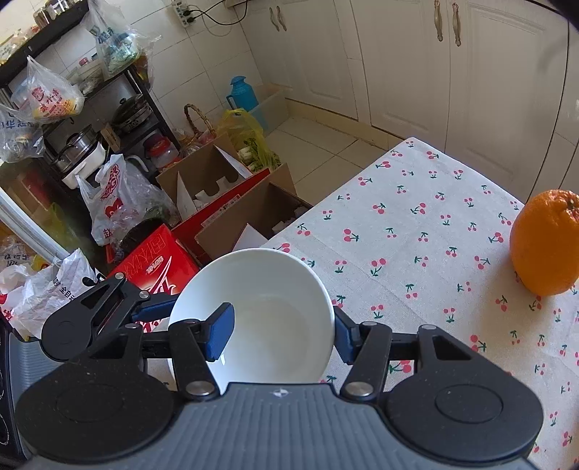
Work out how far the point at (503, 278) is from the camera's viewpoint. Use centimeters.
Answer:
Somewhere near 17.6cm.
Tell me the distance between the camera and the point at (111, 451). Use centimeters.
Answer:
Depth: 3.2cm.
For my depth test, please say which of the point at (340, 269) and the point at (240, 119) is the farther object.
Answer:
The farther one is the point at (240, 119).
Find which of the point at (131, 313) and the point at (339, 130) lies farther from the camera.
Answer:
The point at (339, 130) is more distant.
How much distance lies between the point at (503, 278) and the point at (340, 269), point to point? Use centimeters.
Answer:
Roughly 15.5cm in a straight line.
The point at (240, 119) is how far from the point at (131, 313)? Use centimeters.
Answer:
It comes to 105.8cm.
